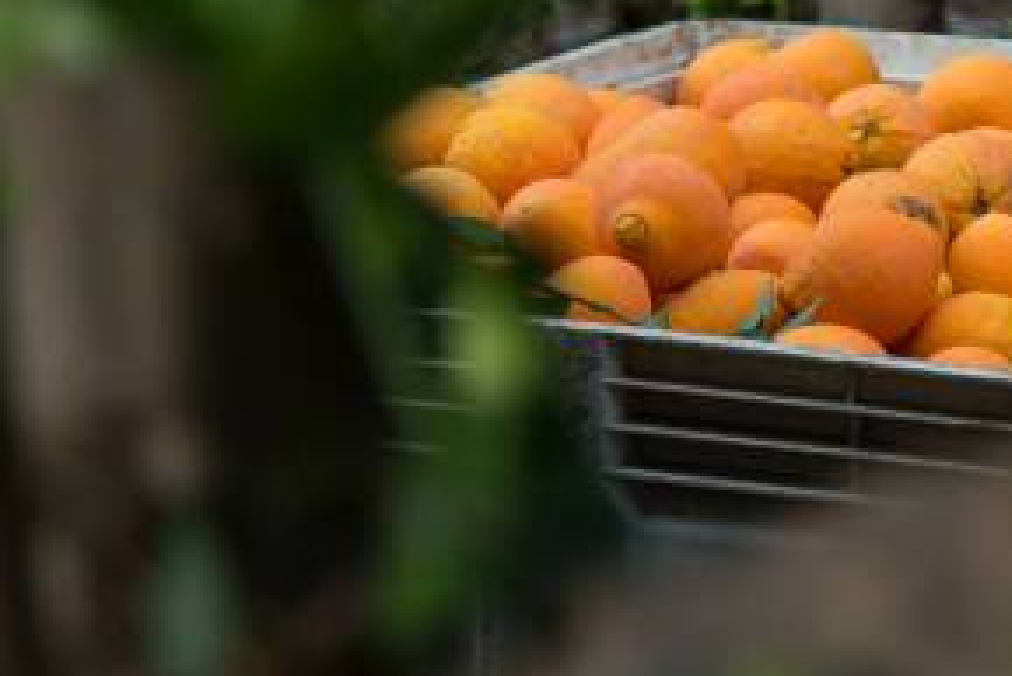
I'd like to know the distance between the orange at [677, 141] and the pile of orange at [964, 197].
=> 20 centimetres
Looking at this picture, how long is the orange at [677, 141]?
=> 10 centimetres
